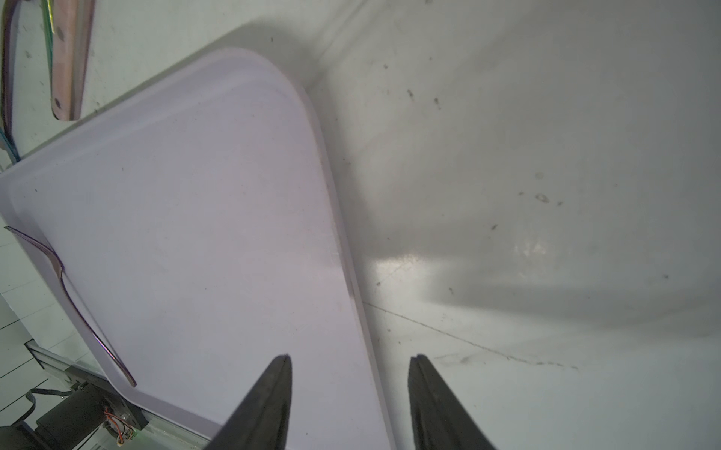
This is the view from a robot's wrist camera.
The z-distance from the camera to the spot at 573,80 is 7.1 centimetres.
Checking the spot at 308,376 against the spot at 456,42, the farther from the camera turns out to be the spot at 308,376.
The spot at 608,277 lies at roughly 8.4 centimetres from the camera.
